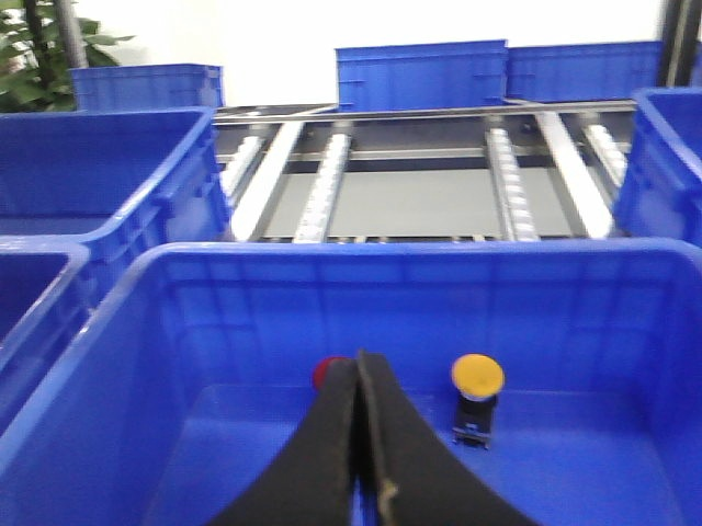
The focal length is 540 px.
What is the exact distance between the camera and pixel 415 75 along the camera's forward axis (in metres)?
1.406

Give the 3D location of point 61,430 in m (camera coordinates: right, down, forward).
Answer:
(-0.172, 0.108, 0.328)

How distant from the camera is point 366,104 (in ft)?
4.777

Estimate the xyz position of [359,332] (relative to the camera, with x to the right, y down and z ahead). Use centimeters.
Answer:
(1.0, 7.2, 46.9)

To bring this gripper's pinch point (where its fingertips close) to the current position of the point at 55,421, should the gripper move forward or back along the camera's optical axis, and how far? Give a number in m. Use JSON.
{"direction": "forward", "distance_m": 0.205}

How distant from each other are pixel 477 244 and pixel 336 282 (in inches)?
4.57

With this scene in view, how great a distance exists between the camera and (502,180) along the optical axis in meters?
0.871

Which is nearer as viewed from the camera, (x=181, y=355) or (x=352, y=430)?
(x=352, y=430)

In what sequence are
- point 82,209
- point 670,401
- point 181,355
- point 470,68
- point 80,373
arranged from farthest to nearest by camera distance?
1. point 470,68
2. point 82,209
3. point 181,355
4. point 670,401
5. point 80,373

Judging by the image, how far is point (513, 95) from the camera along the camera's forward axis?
5.566 feet

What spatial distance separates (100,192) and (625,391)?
72.7 cm

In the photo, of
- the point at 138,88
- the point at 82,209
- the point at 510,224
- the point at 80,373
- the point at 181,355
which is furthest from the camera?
the point at 138,88

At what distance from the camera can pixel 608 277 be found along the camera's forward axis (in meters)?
0.411

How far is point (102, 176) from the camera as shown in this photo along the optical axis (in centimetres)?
79.6

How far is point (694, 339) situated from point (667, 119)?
1.261 feet

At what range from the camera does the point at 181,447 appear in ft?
1.556

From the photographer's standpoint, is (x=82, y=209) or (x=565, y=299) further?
(x=82, y=209)

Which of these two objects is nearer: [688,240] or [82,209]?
[688,240]

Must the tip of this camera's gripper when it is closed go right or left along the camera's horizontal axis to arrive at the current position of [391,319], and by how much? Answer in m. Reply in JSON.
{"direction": "right", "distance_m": 0.034}

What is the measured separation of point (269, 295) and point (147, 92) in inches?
62.32

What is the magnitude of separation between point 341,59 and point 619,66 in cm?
85.7

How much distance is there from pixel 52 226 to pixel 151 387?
0.500 m

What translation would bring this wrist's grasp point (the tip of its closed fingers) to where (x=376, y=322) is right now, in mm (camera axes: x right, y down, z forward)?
(22, 30, 344)

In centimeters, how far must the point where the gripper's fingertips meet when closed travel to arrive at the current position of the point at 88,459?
30.8

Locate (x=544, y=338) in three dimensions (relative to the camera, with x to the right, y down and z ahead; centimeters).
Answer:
(16.4, 7.3, 45.2)

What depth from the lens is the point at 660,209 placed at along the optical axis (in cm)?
56.6

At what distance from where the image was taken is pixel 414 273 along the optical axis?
0.427m
